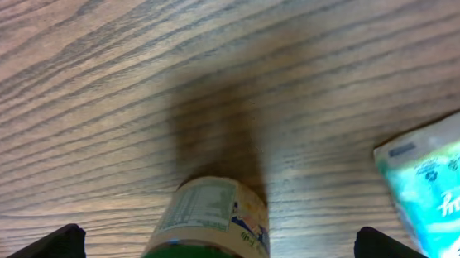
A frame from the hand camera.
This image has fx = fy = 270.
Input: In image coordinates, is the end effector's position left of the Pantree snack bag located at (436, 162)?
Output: Yes.
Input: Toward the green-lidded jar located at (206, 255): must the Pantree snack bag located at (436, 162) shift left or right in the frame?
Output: Left.
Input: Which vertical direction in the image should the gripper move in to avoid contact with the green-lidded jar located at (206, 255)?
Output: Up.
